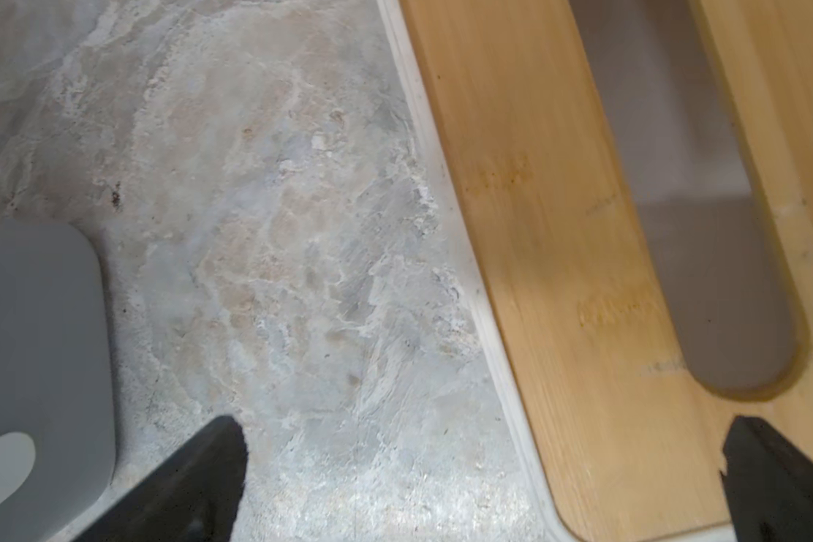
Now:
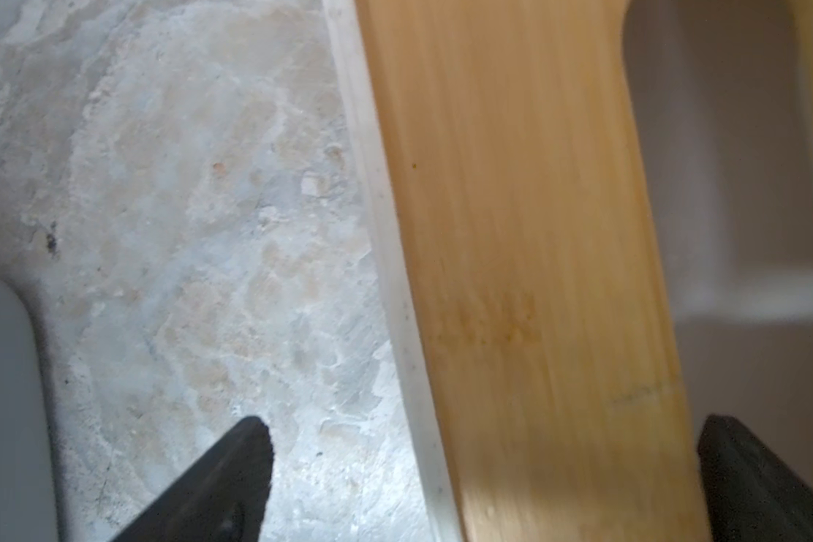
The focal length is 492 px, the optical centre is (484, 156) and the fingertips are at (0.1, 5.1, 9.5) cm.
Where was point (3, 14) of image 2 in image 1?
[83, 23]
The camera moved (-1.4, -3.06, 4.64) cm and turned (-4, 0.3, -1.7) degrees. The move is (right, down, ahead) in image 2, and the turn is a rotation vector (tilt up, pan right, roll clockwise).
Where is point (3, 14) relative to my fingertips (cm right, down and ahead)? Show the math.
In image 1: (83, 23)
Lens distortion: small
With the camera's turn undone = (83, 23) rotated by (4, -0.3, 1.7) degrees = (74, -28)
Disparity in x = 74 - 3 = 71 px
Pixels from centre = 74 - 484 = -410 px
Depth = (focal length * move right - pixels from centre * move ahead) / disparity = (492 * (-1.4) - (-410) * 4.64) / 71 = (-688.8 - (-1902.4)) / 71 = 1213.6 / 71 = 17.1 cm
Right of the camera: about -16.7 cm
Down from the camera: about -4.7 cm
From the fingertips = (right, down, depth) - fingertips = (-16.7, -4.7, 17.1) - (0.1, 5.1, 9.5) = (-16.8, -9.8, 7.6) cm
Between the fingers? no
